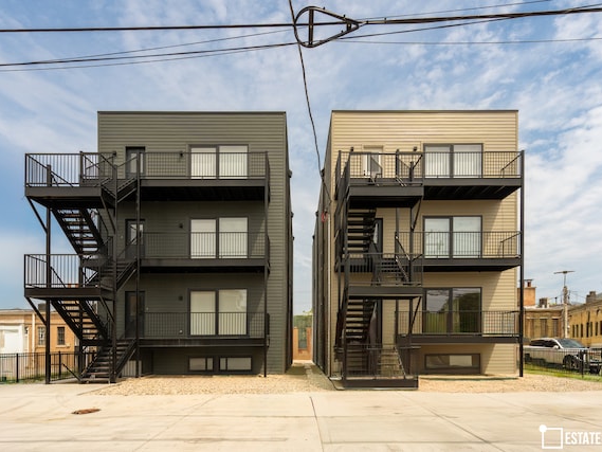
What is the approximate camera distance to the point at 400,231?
64.1 ft

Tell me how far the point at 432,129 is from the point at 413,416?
13219mm

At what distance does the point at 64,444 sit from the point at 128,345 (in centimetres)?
984

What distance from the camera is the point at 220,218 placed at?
19934 millimetres

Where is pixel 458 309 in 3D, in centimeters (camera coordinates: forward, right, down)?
(1946, 657, 348)

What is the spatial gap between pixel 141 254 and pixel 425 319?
12.0m

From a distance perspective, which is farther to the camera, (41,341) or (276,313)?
(41,341)

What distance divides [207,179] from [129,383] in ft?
25.8

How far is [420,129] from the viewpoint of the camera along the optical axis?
65.8 ft

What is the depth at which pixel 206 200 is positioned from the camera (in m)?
19.9

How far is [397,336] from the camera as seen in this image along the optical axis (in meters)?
18.0

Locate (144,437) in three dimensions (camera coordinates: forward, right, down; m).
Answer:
(8.46, -2.83, 3.83)

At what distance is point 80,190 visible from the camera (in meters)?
16.9

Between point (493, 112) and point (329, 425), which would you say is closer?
point (329, 425)

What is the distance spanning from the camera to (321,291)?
25.9 metres

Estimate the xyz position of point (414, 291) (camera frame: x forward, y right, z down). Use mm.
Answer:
(14831, 3597, 2083)

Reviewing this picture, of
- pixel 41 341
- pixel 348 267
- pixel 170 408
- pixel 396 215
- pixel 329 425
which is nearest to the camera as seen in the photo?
pixel 329 425

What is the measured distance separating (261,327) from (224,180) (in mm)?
6201

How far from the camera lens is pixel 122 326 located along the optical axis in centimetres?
1934

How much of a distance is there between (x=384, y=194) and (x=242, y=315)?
8.00 meters

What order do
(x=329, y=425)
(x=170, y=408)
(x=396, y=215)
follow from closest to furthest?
(x=329, y=425) < (x=170, y=408) < (x=396, y=215)

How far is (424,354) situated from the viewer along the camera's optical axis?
1926 cm

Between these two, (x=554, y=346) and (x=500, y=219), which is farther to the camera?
(x=554, y=346)
